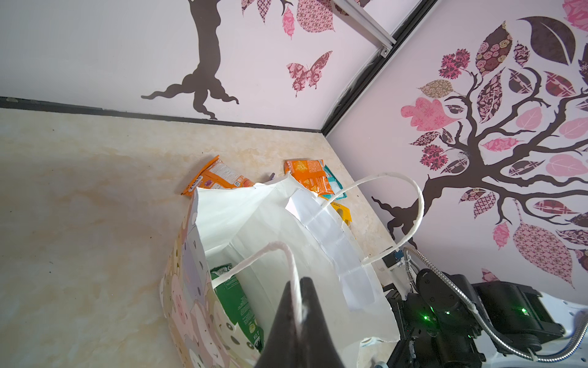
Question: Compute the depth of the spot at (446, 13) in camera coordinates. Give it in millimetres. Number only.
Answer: 674

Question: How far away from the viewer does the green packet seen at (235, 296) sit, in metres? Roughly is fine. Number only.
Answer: 0.35

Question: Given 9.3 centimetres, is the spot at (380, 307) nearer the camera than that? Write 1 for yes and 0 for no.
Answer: 0

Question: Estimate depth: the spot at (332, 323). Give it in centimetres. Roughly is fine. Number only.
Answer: 25

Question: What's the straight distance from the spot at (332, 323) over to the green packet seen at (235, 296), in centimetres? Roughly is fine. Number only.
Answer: 18

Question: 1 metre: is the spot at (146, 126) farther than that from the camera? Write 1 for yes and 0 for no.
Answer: 0

